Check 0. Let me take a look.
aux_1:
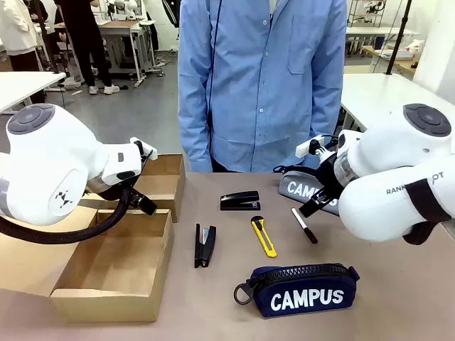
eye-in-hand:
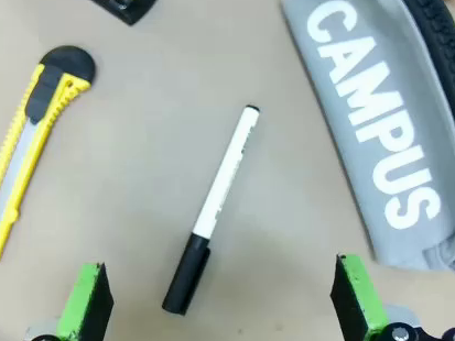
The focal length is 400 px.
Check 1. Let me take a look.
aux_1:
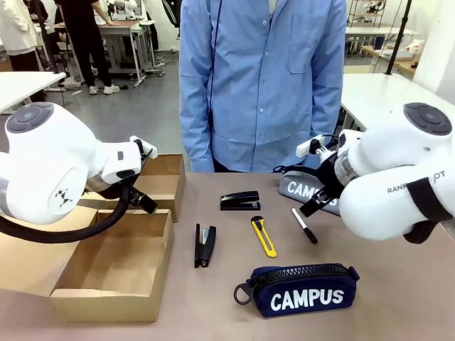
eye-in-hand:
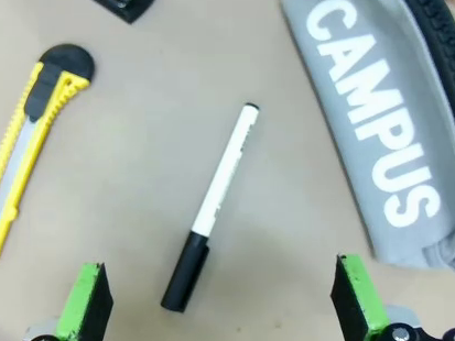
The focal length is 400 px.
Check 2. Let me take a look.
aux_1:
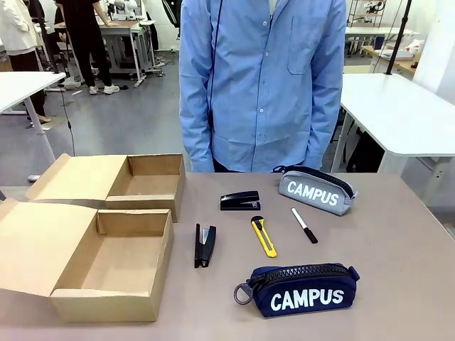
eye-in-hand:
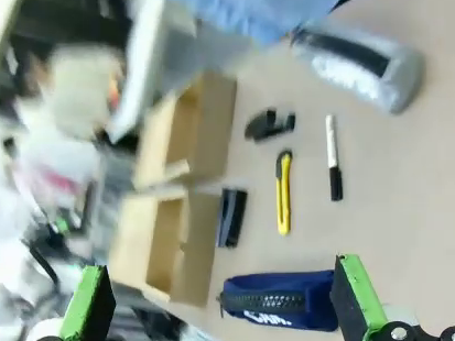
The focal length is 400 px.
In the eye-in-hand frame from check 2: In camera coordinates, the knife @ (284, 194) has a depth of 662 mm.
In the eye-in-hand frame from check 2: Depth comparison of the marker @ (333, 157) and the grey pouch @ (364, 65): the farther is the marker.
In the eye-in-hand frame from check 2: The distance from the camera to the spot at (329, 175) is 585 mm.
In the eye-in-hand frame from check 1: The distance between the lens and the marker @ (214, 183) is 247 mm.
